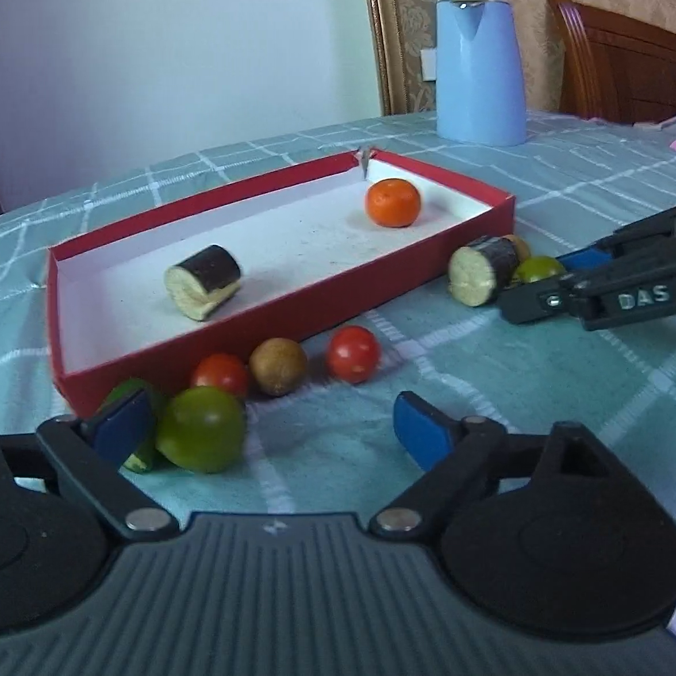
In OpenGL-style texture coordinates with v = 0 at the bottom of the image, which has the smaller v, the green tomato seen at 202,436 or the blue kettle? The green tomato.
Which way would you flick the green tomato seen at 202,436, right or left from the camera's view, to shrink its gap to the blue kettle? Right.
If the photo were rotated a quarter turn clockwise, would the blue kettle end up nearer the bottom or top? Bottom.
